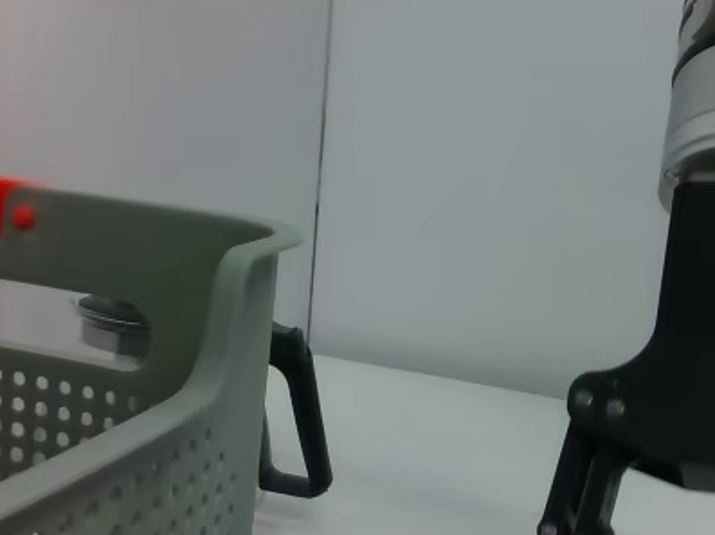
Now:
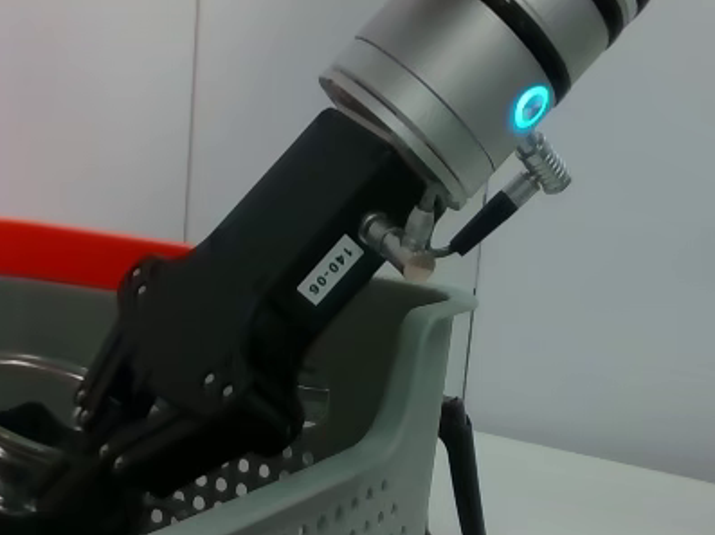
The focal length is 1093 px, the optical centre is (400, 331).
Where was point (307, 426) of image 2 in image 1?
[130, 370]
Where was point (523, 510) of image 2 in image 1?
[368, 437]
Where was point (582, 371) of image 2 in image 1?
[425, 294]
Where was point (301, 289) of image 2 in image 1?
moved
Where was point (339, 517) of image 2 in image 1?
[160, 473]
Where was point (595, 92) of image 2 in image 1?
[430, 8]
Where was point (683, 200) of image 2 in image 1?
[519, 120]
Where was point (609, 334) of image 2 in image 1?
[451, 255]
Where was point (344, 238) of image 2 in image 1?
moved
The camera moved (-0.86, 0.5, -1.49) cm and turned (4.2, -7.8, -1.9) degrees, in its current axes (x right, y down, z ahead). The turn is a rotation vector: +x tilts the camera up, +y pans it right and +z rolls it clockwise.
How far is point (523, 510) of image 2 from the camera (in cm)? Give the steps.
In image 1: (368, 437)
Lens distortion: small
With the camera's turn undone = (368, 437) rotated by (-4.2, 7.8, 1.9) degrees = (513, 521)
Shift in y = 521 - 510 = 11 px
Pixels from centre = 521 - 331 = 190 px
Depth = (focal length * move down - pixels from centre * move ahead) / shift = (1093 * 0.5 - 190 * (-1.49)) / 11 = (546.5 - (-283.1)) / 11 = 829.6 / 11 = 75.4 cm
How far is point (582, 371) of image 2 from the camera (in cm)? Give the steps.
In image 1: (425, 294)
Lens distortion: small
With the camera's turn undone = (425, 294) rotated by (-4.2, 7.8, 1.9) degrees = (575, 378)
Shift in x = 575 - 582 = -7 px, too small to triangulate
Depth by eye ≈ 97.8 cm
